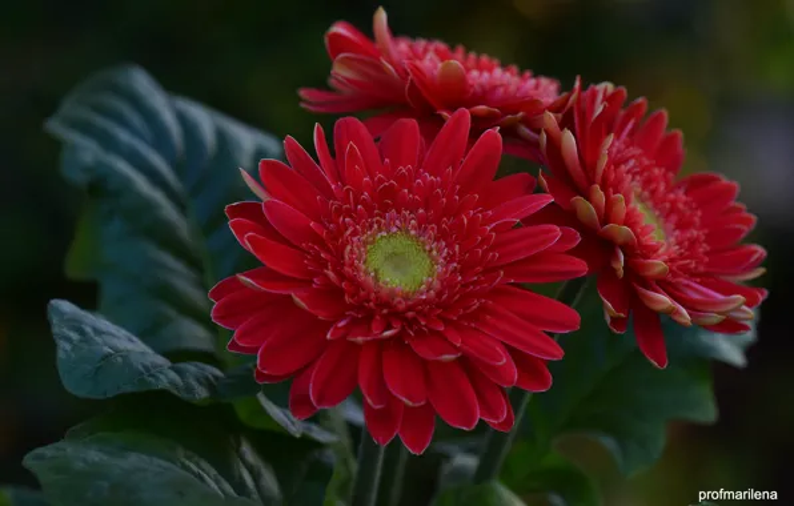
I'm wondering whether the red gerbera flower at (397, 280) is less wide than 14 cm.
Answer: Yes
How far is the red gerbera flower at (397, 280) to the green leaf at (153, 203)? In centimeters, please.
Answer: 14.8 cm
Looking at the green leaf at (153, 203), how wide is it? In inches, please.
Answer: 2.7 in
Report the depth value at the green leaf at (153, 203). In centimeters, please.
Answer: 47.6 cm
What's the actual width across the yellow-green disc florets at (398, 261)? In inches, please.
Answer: 0.7 in
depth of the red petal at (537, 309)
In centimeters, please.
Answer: 33.8 cm
